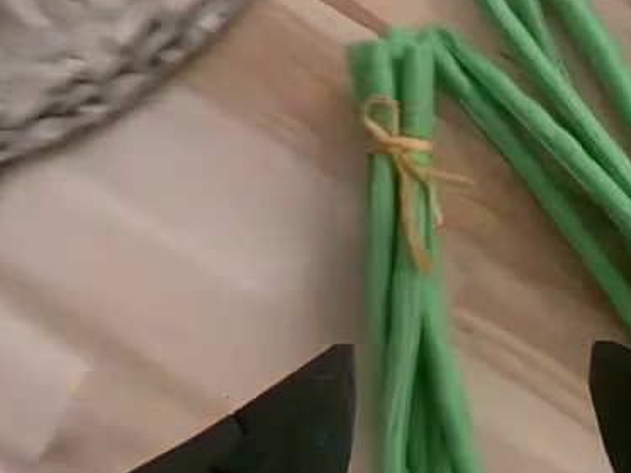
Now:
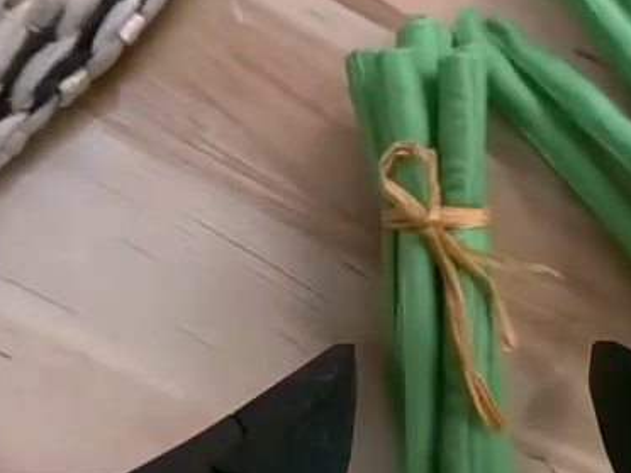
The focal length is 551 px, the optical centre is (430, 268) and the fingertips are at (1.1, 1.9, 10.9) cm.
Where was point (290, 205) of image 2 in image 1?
[304, 143]
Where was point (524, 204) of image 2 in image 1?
[462, 152]
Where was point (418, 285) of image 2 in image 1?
[383, 186]
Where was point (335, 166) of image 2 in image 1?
[334, 119]
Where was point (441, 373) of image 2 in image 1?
[395, 245]
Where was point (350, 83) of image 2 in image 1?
[348, 63]
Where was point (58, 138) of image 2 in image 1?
[158, 93]
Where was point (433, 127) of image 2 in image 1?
[398, 89]
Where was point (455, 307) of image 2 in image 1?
[406, 200]
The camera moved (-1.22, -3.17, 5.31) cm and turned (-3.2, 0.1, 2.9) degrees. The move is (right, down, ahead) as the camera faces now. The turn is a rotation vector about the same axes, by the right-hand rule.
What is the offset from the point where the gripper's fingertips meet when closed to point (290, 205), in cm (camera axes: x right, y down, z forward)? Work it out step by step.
Same point in image 1: (304, 143)
Lens distortion: small
Without the rotation = (304, 143) rotated by (3.2, -0.1, -2.9) degrees = (294, 117)
Parallax in y = 117 - 205 = -88 px
Pixels from centre = 117 - 268 = -151 px
Depth = (focal length * move down - pixels from centre * move ahead) / parallax = (551 * (-3.17) - (-151) * 5.31) / (-88) = (-1746.67 - (-801.81)) / (-88) = -944.86 / (-88) = 10.7 cm
Right of the camera = (x - centre x) * depth / focal length = (290 - 430) * 10.7 / 551 = -2.7 cm
Down from the camera = (y - centre y) * depth / focal length = (205 - 268) * 10.7 / 551 = -1.2 cm
From the fingertips = (right, down, depth) - fingertips = (-2.7, -1.2, 10.7) - (1.1, 1.9, 10.9) = (-3.8, -3.1, -0.2) cm
Between the fingers? no
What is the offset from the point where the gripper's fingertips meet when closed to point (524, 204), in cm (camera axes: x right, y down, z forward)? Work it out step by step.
Same point in image 1: (462, 152)
Lens distortion: small
Without the rotation = (462, 152) rotated by (3.2, -0.1, -2.9) degrees = (455, 118)
Parallax in y = 118 - 204 = -86 px
Pixels from centre = 118 - 268 = -150 px
Depth = (focal length * move down - pixels from centre * move ahead) / parallax = (551 * (-3.17) - (-150) * 5.31) / (-86) = (-1746.67 - (-796.5)) / (-86) = -950.17 / (-86) = 11.0 cm
Right of the camera = (x - centre x) * depth / focal length = (524 - 430) * 11.0 / 551 = 1.9 cm
Down from the camera = (y - centre y) * depth / focal length = (204 - 268) * 11.0 / 551 = -1.3 cm
From the fingertips = (right, down, depth) - fingertips = (1.9, -1.3, 11.0) - (1.1, 1.9, 10.9) = (0.8, -3.2, 0.1) cm
Between the fingers? no
